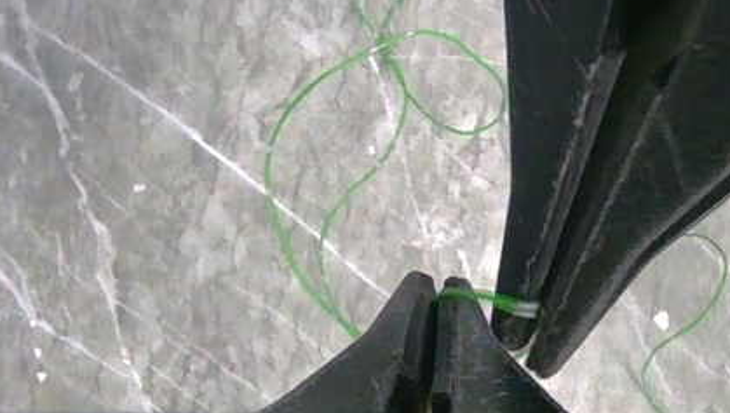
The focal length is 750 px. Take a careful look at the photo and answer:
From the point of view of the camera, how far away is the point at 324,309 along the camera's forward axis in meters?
0.372

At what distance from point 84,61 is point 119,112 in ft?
0.088

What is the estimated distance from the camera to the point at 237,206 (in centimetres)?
36.7

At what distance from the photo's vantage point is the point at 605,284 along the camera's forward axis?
0.111 m

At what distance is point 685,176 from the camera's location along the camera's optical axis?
9.2cm

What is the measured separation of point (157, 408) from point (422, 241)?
0.146 meters

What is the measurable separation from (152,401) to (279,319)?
0.221ft

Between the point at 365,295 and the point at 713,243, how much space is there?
195mm

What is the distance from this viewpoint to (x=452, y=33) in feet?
1.245

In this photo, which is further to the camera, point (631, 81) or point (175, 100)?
point (175, 100)

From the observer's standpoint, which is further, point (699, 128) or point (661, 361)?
point (661, 361)

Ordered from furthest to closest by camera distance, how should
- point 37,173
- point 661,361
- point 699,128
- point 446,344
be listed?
point 661,361 > point 37,173 > point 446,344 > point 699,128

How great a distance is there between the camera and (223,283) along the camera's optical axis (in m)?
0.367

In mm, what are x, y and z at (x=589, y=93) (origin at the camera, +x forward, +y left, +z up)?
(96, -30, 15)

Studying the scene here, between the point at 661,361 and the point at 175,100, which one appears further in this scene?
the point at 661,361

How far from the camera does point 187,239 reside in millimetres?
365

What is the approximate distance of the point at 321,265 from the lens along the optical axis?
1.220 feet

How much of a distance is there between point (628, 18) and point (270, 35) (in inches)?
11.69

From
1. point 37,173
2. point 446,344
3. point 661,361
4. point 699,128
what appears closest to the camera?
point 699,128

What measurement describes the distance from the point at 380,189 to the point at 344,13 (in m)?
0.088

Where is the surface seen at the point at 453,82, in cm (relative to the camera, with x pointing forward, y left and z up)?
(38.0, -4.6, 6.3)

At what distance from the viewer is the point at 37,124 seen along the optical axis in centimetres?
35.7

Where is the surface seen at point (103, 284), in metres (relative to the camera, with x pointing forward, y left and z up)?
(0.360, 0.116, -0.035)
